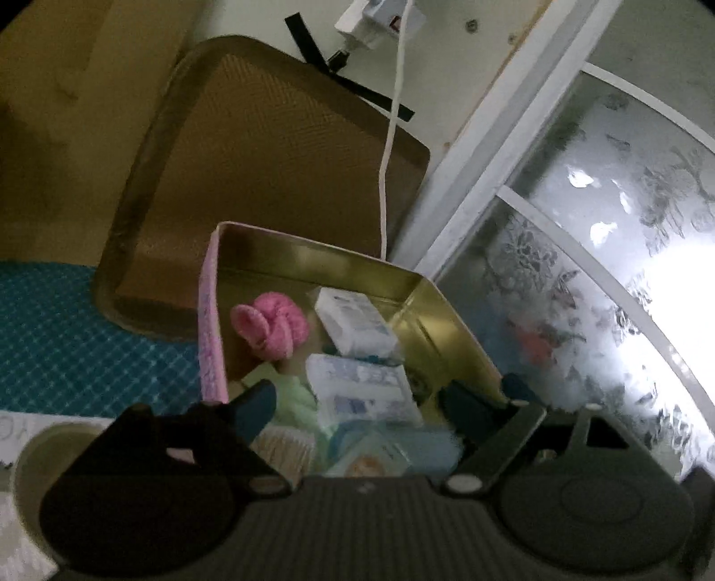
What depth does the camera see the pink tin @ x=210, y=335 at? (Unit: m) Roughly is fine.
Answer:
roughly 0.21 m
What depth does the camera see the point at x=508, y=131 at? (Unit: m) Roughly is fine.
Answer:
roughly 0.43 m
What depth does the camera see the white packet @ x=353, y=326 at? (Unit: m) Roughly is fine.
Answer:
roughly 0.33 m
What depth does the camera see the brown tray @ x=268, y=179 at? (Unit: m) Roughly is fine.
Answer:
roughly 0.33 m
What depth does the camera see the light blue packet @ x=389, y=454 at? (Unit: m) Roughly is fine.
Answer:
roughly 0.23 m
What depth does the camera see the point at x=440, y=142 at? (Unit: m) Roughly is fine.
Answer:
roughly 0.45 m
